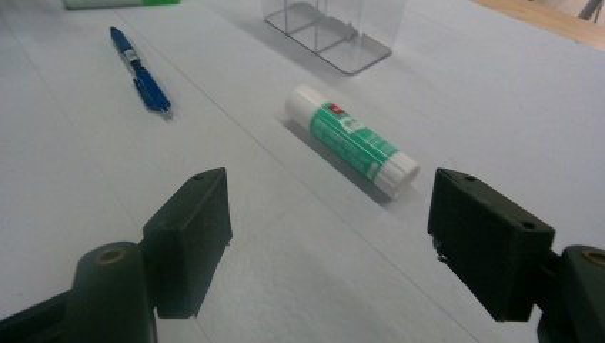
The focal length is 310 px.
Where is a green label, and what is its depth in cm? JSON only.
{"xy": [343, 133], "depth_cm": 19.1}
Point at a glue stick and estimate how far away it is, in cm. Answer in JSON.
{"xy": [374, 157], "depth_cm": 18.0}
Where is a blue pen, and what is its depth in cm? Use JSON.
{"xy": [156, 102], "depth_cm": 23.1}
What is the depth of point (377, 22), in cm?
23.5
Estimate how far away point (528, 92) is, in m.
0.25
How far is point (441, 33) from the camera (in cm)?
30.1
